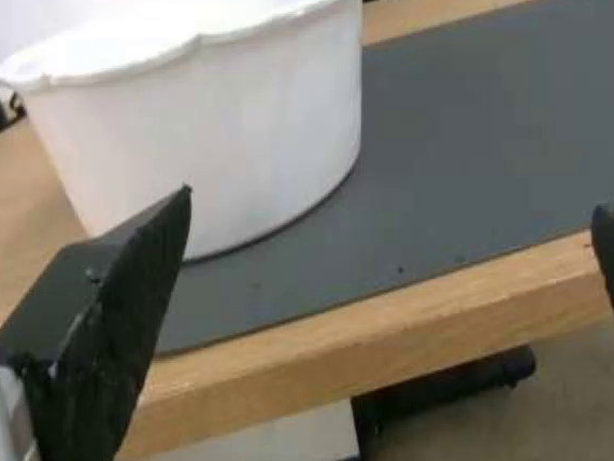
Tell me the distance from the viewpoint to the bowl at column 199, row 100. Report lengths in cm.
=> 26.0
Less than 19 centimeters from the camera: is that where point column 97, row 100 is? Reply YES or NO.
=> NO.
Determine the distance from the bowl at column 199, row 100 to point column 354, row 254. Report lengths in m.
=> 0.097
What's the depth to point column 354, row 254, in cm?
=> 27.5
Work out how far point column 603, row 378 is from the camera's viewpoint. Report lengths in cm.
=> 120.7
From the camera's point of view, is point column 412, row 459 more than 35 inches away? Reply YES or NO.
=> YES.
